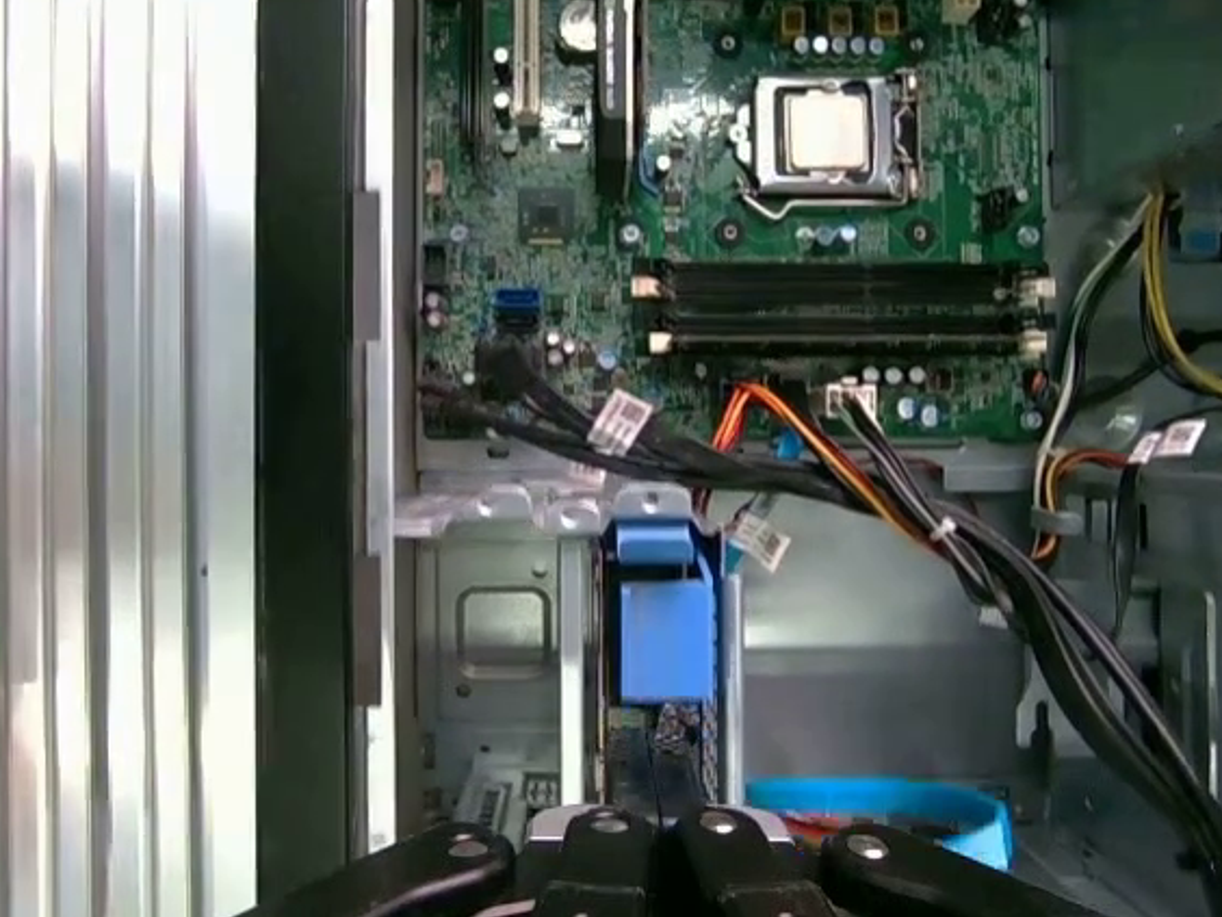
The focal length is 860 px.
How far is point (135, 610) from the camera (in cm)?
34.4
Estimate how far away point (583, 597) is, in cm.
19.4
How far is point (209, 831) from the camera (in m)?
0.34
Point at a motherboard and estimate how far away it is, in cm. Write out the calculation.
Location: (733, 146)
Endpoints: (423, 169), (1043, 169)
Apparent size = 1043 - 423 = 620 px
Real size ≈ 24.3 cm
Depth = focal length * real size / apparent size = 860 * 24.3 / 620 = 33.7 cm
